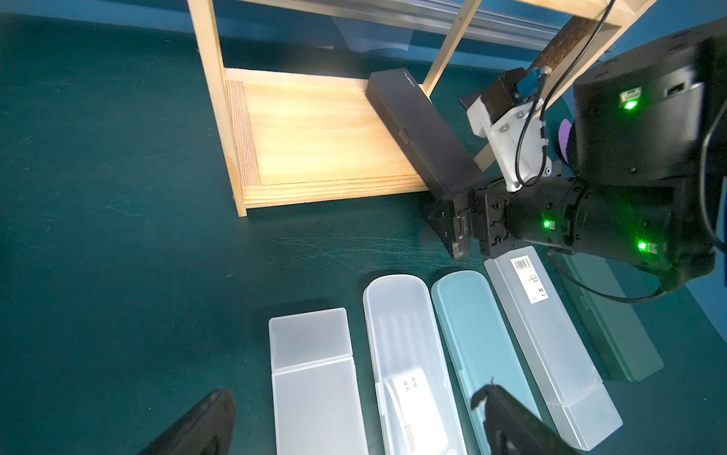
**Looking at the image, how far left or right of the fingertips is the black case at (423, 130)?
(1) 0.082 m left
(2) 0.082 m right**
(2) 0.082 m right

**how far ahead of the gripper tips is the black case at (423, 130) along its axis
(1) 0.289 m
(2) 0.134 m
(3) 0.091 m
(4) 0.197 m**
(1) 0.289 m

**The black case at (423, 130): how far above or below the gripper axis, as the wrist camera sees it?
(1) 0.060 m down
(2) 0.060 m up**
(2) 0.060 m up

